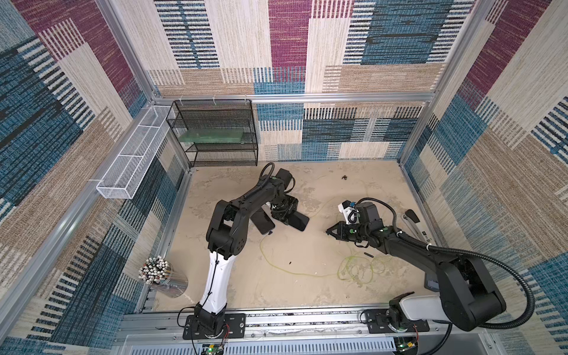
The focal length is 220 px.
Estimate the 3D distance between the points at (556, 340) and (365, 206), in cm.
55.6
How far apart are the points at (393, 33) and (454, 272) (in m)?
0.785
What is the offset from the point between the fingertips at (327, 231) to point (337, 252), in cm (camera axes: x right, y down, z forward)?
4.6, 9.4, 3.1
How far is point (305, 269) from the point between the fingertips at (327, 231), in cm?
17.1
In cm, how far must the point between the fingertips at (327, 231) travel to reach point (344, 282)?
19.7
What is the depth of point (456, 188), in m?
0.880
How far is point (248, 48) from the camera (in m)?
0.817
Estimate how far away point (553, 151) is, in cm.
55.4
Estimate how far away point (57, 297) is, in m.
0.552
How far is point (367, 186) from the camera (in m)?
1.127
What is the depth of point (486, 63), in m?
0.734
